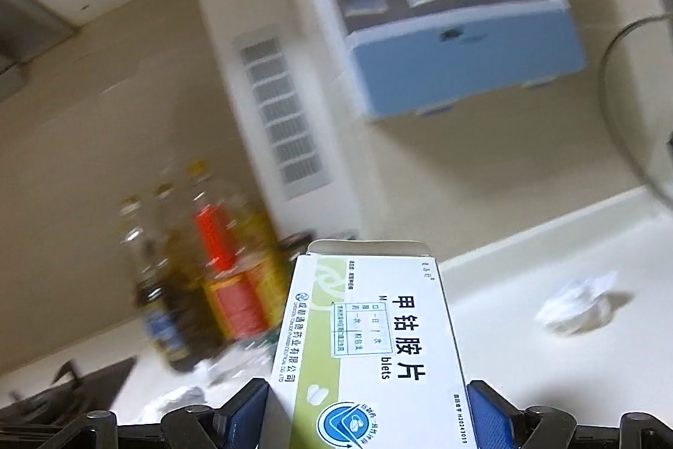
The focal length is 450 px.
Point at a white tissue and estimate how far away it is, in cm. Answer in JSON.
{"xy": [579, 305], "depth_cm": 40.9}
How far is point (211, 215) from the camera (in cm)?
61.0
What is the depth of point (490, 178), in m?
0.575
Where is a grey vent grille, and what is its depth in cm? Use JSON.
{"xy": [264, 63], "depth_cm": 68.4}
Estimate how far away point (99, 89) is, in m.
0.739
